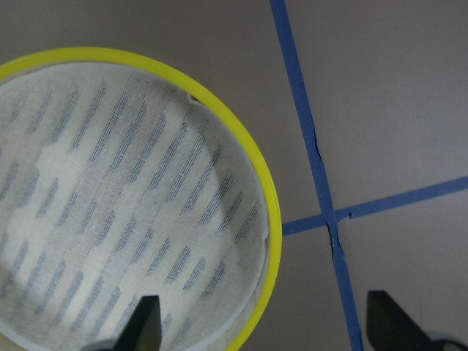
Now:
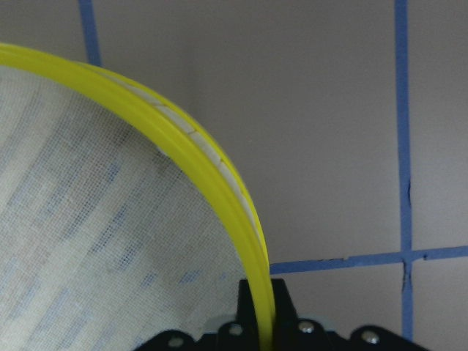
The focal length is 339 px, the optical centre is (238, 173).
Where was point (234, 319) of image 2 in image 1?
on the gripper
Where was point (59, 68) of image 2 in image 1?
moved
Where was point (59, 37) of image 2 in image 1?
out of view
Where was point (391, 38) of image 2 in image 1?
out of view
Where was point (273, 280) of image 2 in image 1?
on the gripper
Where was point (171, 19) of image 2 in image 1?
out of view
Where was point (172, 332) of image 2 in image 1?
on the gripper
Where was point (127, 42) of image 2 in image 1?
out of view
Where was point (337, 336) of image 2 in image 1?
on the gripper
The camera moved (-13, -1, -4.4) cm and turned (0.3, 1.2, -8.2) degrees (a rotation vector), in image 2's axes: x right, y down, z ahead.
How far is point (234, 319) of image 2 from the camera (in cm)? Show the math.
Same point in image 1: it moves with the camera, so can't triangulate
Depth ≈ 12.3 cm
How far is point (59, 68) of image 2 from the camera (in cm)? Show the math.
Same point in image 1: it moved, so can't triangulate
Depth ≈ 10.7 cm
